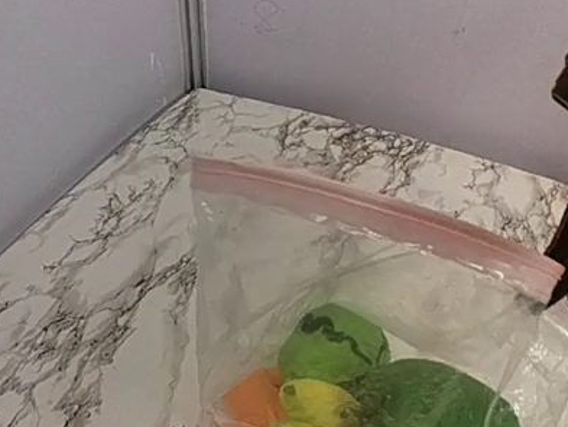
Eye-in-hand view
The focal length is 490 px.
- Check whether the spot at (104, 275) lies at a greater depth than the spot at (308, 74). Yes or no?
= No.
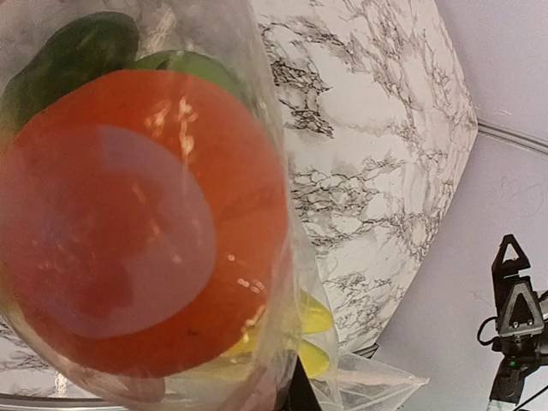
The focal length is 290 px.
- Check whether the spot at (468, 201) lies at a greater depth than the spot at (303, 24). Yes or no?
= Yes.
